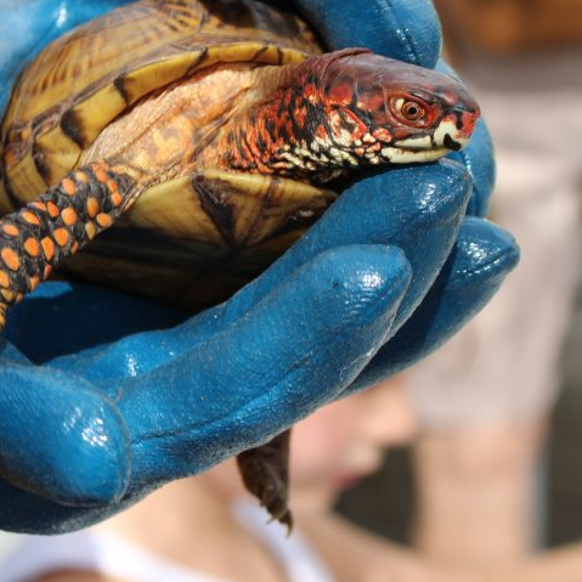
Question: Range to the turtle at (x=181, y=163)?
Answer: Its depth is about 38.0 centimetres.

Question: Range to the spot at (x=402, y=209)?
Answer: Its depth is about 33.1 centimetres.

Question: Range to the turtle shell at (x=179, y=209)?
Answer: Its depth is about 36.2 centimetres.

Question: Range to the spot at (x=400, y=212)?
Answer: Its depth is about 33.1 centimetres.

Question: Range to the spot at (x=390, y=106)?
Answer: Its depth is about 35.5 centimetres.

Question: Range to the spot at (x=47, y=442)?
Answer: Its depth is about 31.0 centimetres.

